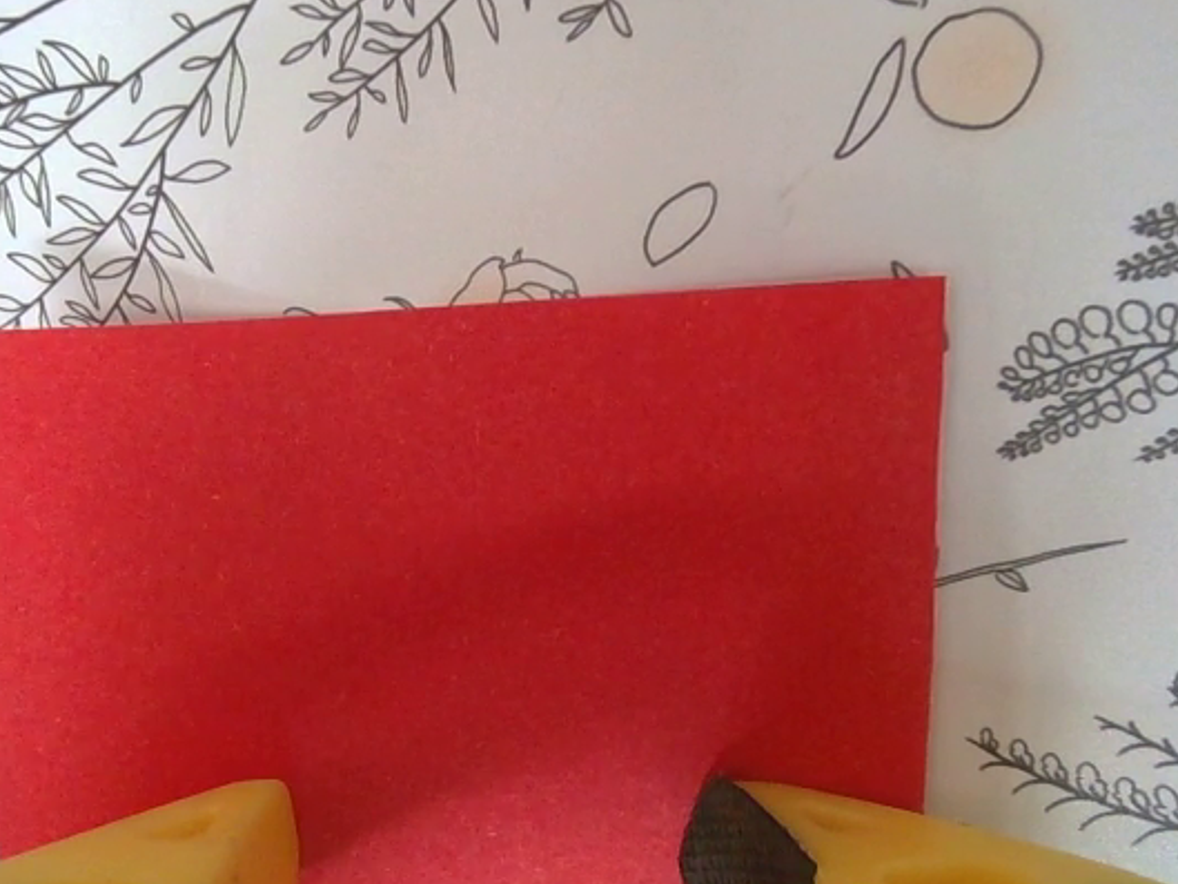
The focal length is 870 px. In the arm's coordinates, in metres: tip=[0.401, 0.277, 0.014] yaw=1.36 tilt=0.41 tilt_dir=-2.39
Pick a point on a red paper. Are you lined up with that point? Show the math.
Red paper: pixel (475, 573)
Going straight down, the gripper lands at: (514, 815)
Error right in the image ≈ -0.004 m
Error up in the image ≈ 0.028 m
Image right, in the arm's axes = (cos(yaw), sin(yaw)) = (cos(1.36), sin(1.36)) = (0.209, 0.978)
Image up, in the arm's axes = (-sin(yaw), cos(yaw)) = (-0.978, 0.209)
Move = error right · image right + error up · image up = -0.004 · (0.209, 0.978) + 0.028 · (-0.978, 0.209) = (-0.028, 0.002) m
Target = tip + move = (0.401, 0.277) + (-0.028, 0.002) = (0.373, 0.279) m
Length of the move = √((-0.028)² + 0.002²) = 0.028 m
Lined up (within 0.02 m)? 0.028 ≥ 0.02, so no
